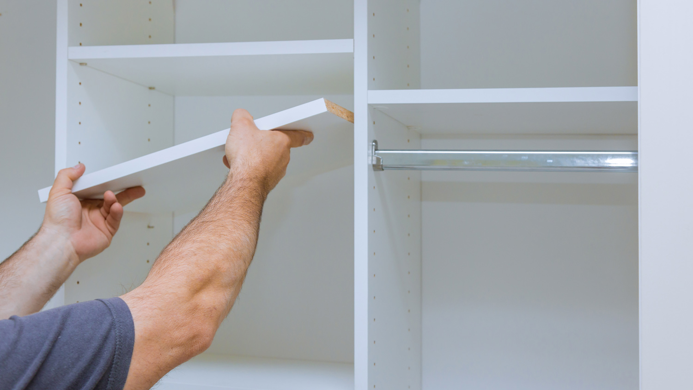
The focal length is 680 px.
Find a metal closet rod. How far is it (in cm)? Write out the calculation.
Position in the image: (501, 159)
Edges: (373, 159), (637, 161)
Apparent size = sqrt((637 - 373)^2 + (161 - 159)^2) = 264 px
Real size: about 41.1 cm
Depth = focal length * real size / apparent size = 680 * 41.1 / 264 = 105.9 cm
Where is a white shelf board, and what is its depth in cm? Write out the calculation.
Position in the image: (205, 162)
Edges: (41, 201), (352, 123)
Apparent size = sqrt((352 - 41)^2 + (201 - 123)^2) = 321 px
Real size: about 50.4 cm
Depth = focal length * real size / apparent size = 680 * 50.4 / 321 = 106.8 cm
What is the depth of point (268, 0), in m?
1.44
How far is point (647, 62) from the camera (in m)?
0.77
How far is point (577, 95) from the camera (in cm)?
99.0
